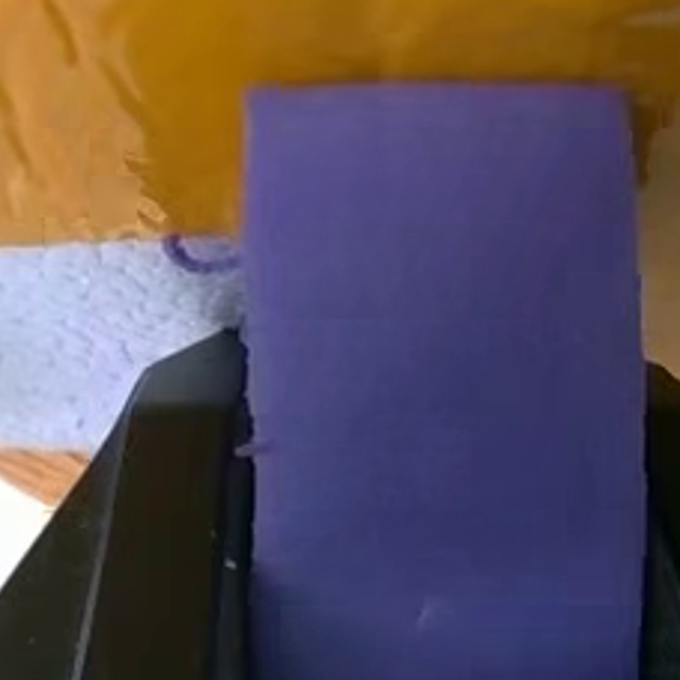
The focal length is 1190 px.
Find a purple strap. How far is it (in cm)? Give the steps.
Position in the image: (442, 249)
Opposite edges: (257, 531), (642, 527)
Span in the image = √((642 − 257)² + (531 − 527)²) = 385 px
True span ≈ 2.2 cm
Distance from the camera = focal length × true span / span in the image = 1190 × 2.2 / 385 = 6.8 cm
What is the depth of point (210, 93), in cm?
7.4
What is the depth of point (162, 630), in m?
0.063
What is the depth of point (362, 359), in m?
0.067
